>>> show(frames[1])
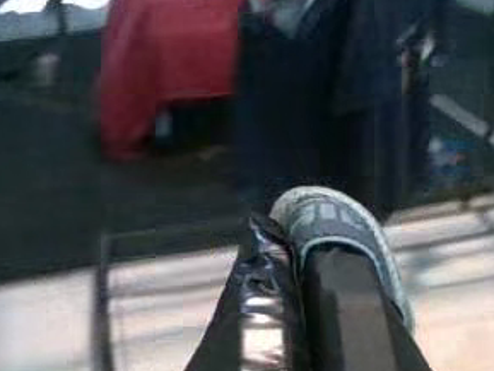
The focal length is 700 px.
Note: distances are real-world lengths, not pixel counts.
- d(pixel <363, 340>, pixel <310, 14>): 104.5 cm.
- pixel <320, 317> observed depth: 7.7 cm.
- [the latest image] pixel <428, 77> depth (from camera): 119.5 cm.
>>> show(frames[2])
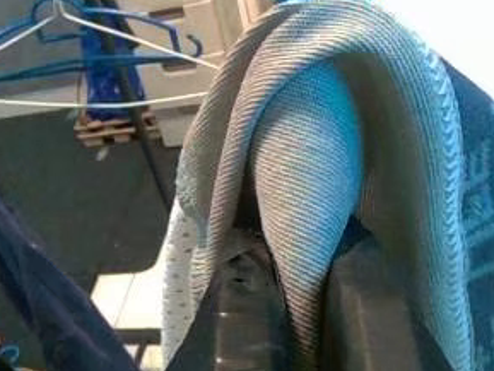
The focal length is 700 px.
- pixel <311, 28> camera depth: 8.8 cm.
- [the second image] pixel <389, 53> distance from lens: 9.0 cm.
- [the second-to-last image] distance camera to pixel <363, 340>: 7.2 cm.
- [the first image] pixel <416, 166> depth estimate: 125.5 cm.
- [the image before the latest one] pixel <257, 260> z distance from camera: 8.9 cm.
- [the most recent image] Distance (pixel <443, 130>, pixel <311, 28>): 2.3 cm.
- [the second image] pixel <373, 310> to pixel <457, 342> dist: 3.5 cm.
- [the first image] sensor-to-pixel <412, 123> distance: 120.4 cm.
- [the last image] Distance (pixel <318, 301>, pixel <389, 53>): 3.3 cm.
